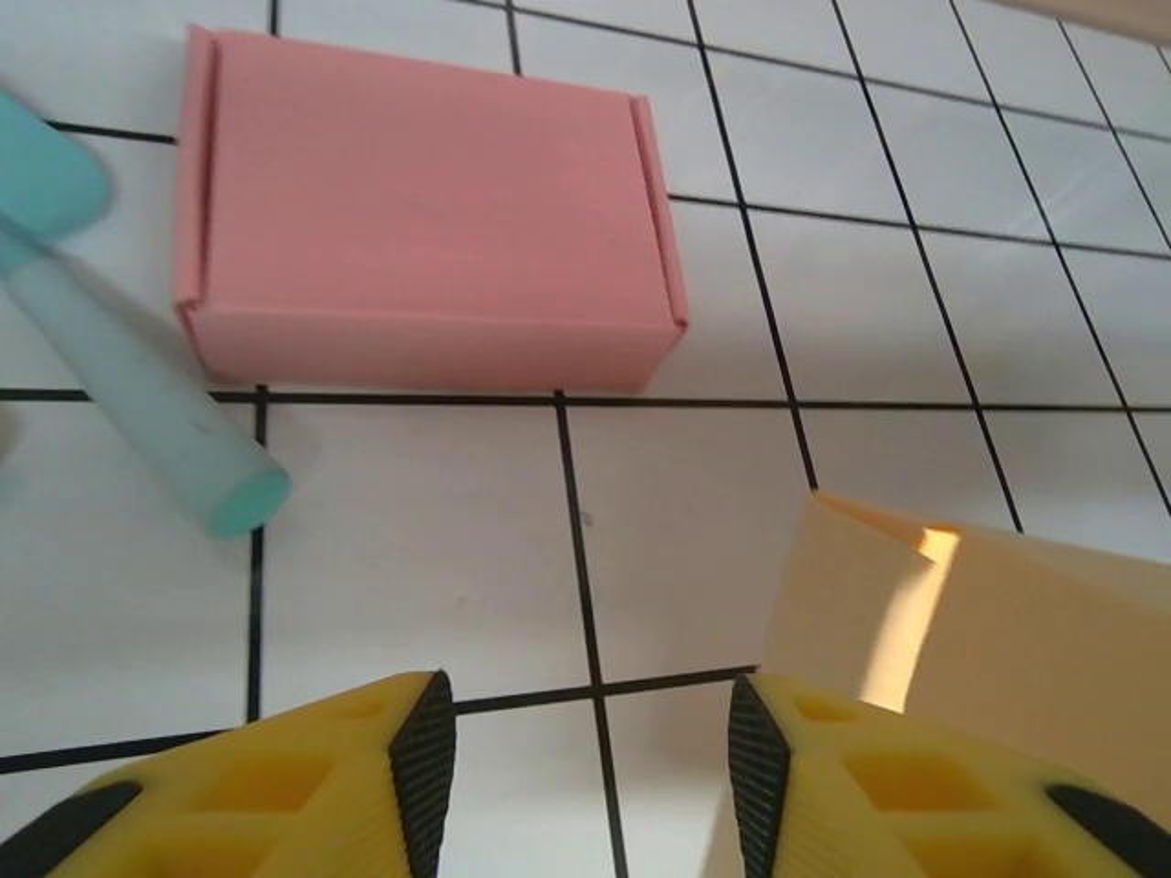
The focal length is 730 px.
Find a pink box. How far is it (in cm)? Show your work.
Position in the image: (396, 220)
Edges: (179, 203), (671, 223)
Size in pixels = √((671 - 179)² + (223 - 203)²) = 492 px
Actual size ≈ 15.3 cm
Depth = focal length · actual size / size in pixels = 730 · 15.3 / 492 = 22.7 cm
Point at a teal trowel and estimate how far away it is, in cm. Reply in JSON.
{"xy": [55, 187], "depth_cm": 22.5}
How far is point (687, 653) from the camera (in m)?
0.24
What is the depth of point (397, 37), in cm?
30.4
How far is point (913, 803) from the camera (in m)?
0.07
